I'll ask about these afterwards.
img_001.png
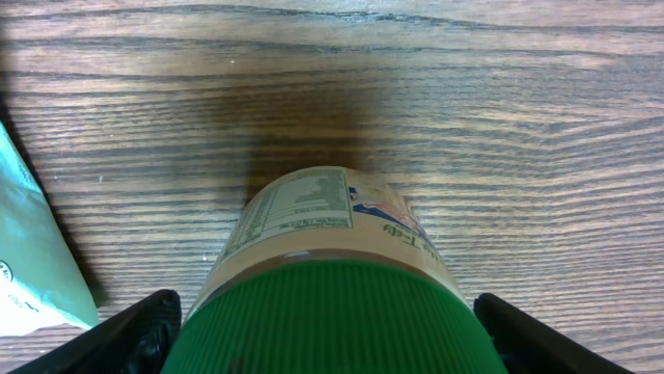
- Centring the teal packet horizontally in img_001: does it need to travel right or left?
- Right.
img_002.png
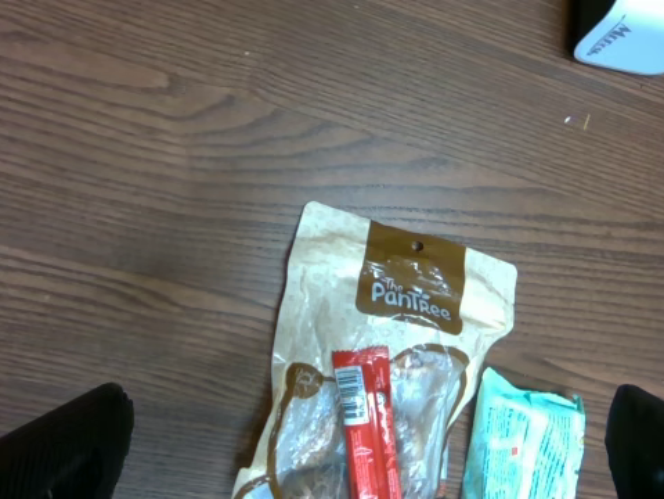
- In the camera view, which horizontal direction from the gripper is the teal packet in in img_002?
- Right.
